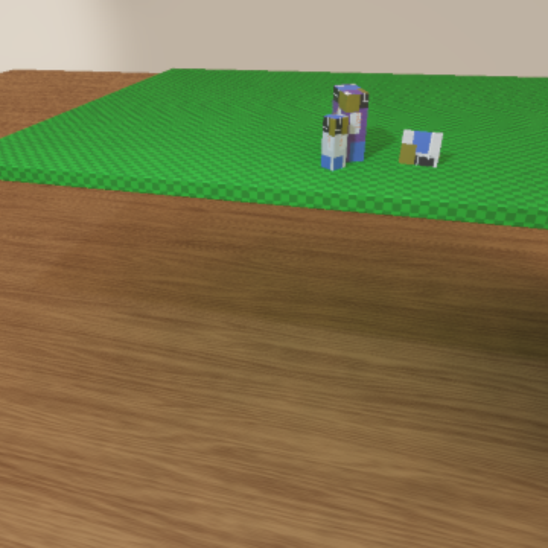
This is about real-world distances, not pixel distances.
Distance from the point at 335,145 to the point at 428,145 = 15.6 centimetres
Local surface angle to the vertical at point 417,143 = 17°
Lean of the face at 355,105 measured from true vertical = 0°
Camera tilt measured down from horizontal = 32°
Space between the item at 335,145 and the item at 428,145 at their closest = 9.2 centimetres
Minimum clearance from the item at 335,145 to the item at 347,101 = 1.2 centimetres
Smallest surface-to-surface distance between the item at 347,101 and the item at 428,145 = 5.8 centimetres
